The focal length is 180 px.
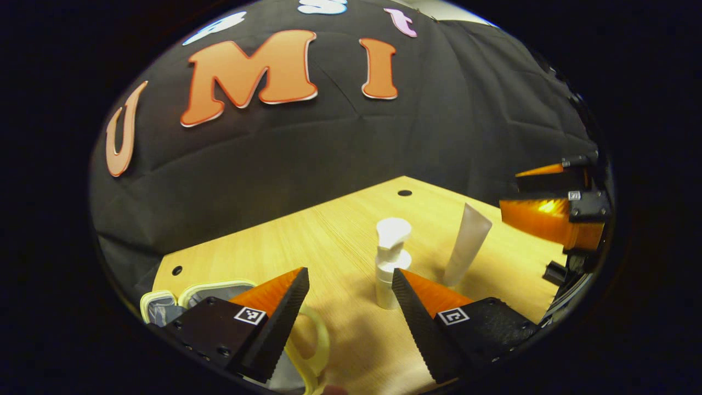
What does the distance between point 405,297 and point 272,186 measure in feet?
1.558

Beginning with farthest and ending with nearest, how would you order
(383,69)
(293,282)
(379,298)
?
(383,69) → (379,298) → (293,282)

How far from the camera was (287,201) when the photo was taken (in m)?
0.525

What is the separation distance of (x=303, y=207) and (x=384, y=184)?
335 millimetres

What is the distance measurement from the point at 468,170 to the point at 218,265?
35.50 inches

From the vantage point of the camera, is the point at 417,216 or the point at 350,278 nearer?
the point at 350,278

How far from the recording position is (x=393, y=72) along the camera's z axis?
0.435 meters

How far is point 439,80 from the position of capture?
0.480 metres

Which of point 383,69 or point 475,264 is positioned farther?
point 383,69

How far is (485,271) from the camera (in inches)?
9.77

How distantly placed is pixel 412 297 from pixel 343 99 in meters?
0.529

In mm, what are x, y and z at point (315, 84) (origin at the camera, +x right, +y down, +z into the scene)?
(-93, -349, 361)

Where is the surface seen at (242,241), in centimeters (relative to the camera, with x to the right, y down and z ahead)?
(-33.5, 13.9, 45.4)

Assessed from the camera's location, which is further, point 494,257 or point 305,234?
point 305,234

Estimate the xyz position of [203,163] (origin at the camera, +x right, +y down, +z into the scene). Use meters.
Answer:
(-0.384, -0.113, 0.328)

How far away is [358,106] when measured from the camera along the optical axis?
1.529 ft

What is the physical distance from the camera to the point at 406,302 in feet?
0.330

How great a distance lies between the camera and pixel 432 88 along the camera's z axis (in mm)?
540

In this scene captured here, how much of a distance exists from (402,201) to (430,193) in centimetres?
12.5

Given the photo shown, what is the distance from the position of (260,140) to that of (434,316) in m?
0.497

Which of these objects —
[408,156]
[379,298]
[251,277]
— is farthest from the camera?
[408,156]

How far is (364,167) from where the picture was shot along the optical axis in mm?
600

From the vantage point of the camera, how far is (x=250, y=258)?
0.387 meters
